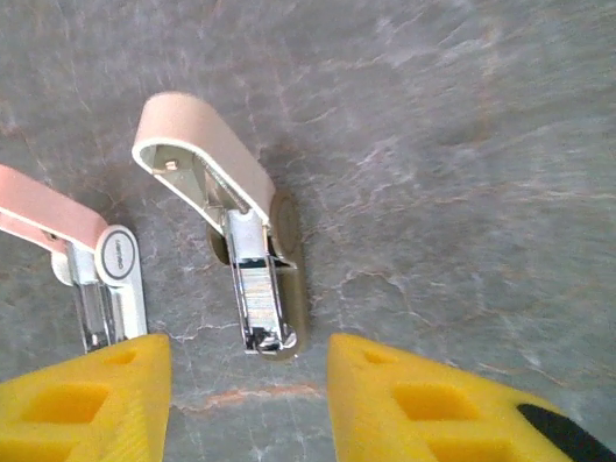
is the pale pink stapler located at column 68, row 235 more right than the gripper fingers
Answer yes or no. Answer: No.
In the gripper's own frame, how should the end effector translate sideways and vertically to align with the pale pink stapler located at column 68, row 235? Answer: Left: 6.9 centimeters; down: 2.0 centimeters.
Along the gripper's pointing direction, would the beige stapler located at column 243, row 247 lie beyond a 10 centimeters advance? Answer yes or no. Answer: No.
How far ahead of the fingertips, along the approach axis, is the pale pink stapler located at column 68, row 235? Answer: 7.8 centimeters.
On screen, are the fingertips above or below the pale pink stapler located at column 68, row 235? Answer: Below.
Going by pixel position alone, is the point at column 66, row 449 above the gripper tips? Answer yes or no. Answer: No.
